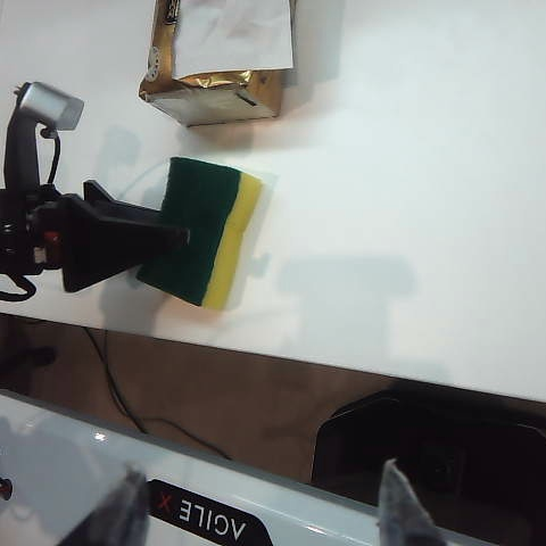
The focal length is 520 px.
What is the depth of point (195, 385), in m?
1.458
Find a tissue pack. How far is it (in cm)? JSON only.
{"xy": [217, 58], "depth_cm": 35.2}
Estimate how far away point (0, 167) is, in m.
0.592
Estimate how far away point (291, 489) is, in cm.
35.1
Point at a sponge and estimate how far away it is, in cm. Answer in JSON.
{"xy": [206, 233], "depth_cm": 37.4}
